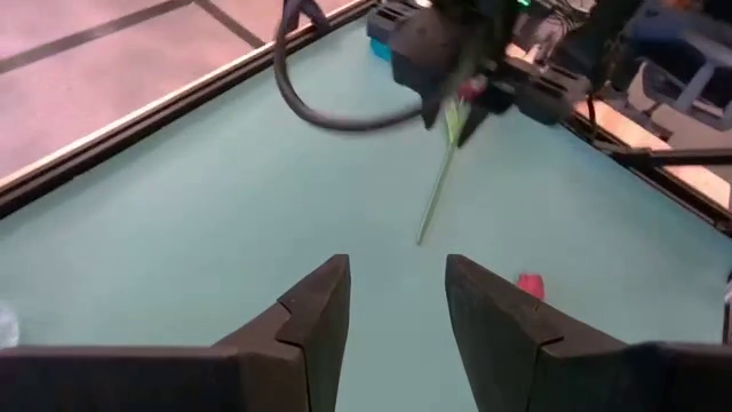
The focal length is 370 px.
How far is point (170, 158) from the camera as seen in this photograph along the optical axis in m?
0.434

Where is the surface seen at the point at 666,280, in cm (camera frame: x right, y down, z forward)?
(41.6, 10.1, 51.2)

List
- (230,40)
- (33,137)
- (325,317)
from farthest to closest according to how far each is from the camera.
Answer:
1. (230,40)
2. (33,137)
3. (325,317)

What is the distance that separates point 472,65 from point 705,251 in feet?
1.856

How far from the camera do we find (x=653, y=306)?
0.486m

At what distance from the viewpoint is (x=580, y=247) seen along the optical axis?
0.507 metres

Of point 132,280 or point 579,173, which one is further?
point 579,173

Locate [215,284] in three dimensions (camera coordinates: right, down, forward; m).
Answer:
(-0.155, 0.076, 0.374)

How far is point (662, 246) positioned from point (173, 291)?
65.2cm

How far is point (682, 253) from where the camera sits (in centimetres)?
54.3

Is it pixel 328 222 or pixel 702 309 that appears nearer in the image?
pixel 328 222

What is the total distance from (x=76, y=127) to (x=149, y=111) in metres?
1.266

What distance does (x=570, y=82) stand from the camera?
253 millimetres

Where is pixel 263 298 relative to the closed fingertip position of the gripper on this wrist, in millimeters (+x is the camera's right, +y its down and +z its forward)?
(-117, 72, 269)

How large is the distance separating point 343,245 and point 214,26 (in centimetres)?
187.1

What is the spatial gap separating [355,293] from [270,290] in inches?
3.54

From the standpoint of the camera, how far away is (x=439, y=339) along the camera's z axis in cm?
39.9

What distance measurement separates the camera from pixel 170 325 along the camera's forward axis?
344mm

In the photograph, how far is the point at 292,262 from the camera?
1.330 feet

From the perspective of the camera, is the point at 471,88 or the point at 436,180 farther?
the point at 436,180

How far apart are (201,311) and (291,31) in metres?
0.468

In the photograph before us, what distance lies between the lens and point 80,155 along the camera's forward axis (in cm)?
39.4

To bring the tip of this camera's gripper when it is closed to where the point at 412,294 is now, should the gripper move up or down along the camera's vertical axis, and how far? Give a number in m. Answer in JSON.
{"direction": "down", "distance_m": 0.078}

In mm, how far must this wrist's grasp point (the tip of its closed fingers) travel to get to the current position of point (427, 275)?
337

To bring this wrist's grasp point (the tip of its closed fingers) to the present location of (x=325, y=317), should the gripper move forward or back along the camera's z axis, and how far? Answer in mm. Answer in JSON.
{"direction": "back", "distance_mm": 42}

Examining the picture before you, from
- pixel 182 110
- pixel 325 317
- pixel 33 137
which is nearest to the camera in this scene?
pixel 325 317

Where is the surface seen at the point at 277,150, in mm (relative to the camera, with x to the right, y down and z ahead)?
(-117, -75, 478)
